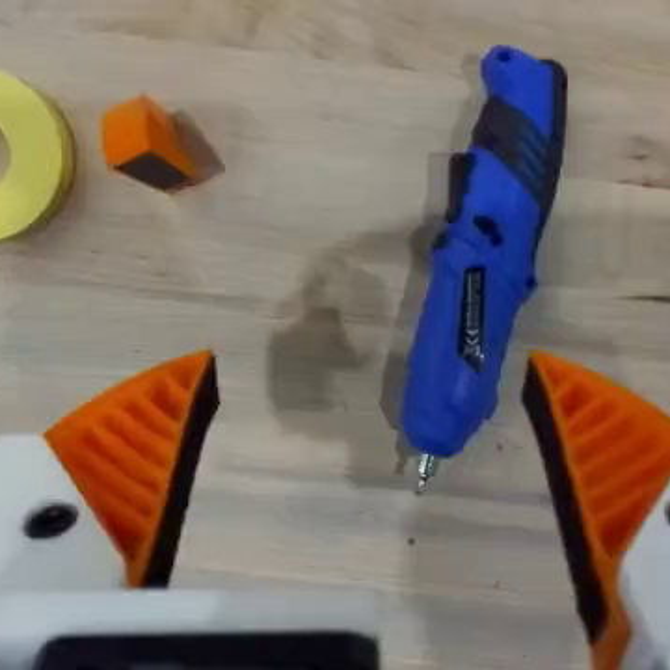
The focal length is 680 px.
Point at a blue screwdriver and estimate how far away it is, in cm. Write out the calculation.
Location: (503, 175)
Edge pixels: (443, 457), (528, 55)
Apparent size = √((528 - 443)² + (457 - 55)²) = 411 px
True size ≈ 20.0 cm
Depth = focal length · true size / apparent size = 680 · 20.0 / 411 = 33.1 cm
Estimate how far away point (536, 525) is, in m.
0.382
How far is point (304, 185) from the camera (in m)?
0.366
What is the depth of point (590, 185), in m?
0.367
